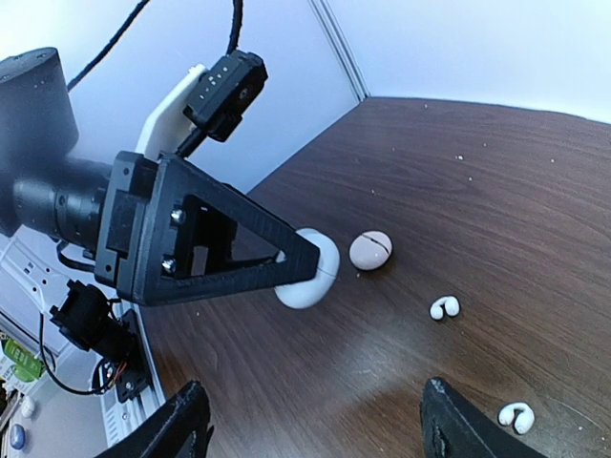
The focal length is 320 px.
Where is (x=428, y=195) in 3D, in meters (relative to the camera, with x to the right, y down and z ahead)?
(0.158, -0.043, 0.414)

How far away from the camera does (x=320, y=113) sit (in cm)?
76.7

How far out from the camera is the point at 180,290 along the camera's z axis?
0.124 metres

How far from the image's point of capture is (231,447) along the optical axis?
0.271m

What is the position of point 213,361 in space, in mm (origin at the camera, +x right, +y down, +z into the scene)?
(-121, 168, 370)

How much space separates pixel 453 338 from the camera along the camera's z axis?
26.2 cm

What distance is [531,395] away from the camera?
0.190 metres

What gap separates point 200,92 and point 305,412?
0.280m

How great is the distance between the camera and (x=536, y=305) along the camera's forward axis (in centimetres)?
24.0

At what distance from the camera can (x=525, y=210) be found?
0.318 m

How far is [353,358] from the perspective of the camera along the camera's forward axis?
11.63 inches

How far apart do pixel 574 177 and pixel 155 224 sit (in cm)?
43.7

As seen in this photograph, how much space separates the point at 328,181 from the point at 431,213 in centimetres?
20.9

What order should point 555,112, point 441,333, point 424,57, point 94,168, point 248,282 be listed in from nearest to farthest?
point 248,282, point 94,168, point 441,333, point 555,112, point 424,57

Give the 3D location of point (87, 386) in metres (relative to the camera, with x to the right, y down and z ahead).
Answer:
(-0.394, 0.283, 0.430)

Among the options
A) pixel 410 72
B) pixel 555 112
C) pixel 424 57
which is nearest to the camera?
pixel 555 112

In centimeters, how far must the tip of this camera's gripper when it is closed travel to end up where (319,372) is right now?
22.6

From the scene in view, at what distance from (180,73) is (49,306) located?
0.480 metres

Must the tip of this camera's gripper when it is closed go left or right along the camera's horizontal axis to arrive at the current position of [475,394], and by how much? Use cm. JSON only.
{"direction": "right", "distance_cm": 13.3}

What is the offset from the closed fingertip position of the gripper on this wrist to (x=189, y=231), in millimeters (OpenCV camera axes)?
(-53, -53, 39)

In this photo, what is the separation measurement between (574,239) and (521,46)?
340 millimetres

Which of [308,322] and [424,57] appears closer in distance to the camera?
[308,322]

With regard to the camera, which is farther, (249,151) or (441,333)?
(249,151)

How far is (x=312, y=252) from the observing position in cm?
14.0

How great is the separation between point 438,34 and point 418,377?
1.884ft

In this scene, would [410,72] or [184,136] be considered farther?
[410,72]

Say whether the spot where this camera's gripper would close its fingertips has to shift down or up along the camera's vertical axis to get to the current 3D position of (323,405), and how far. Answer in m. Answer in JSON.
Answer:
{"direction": "down", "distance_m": 0.113}
